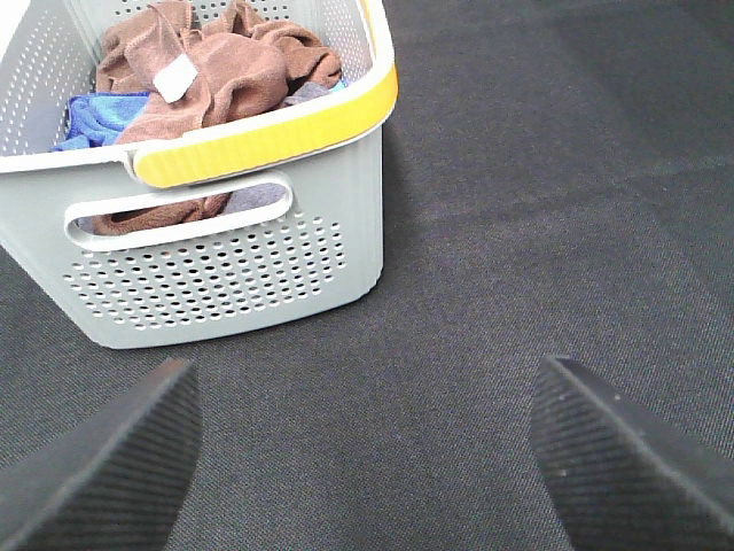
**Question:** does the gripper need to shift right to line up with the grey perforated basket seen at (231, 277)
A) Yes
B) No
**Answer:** B

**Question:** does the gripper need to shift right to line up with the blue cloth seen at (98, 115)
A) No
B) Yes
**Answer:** A

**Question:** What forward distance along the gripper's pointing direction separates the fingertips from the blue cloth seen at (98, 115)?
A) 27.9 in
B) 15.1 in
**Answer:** B

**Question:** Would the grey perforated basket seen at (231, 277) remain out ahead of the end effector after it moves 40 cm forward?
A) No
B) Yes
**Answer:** A

